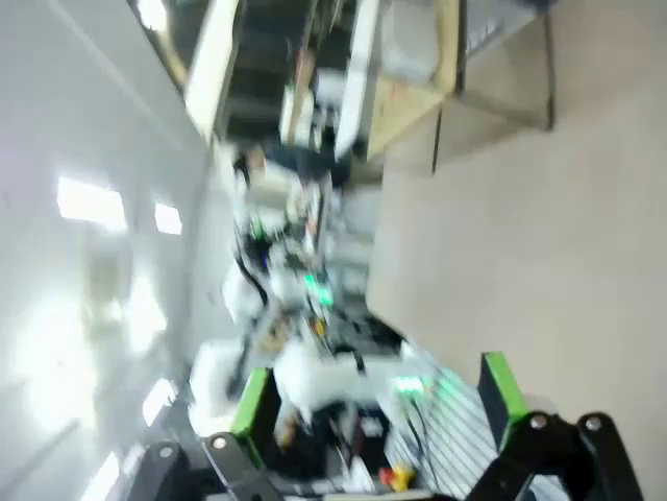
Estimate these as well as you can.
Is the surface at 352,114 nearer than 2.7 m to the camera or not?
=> Yes
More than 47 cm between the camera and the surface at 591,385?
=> No
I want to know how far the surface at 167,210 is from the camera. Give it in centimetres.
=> 425.0 cm
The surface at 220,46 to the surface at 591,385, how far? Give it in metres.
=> 6.346 m
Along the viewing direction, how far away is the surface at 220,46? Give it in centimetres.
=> 521.1 cm
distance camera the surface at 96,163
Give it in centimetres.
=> 243.5 cm
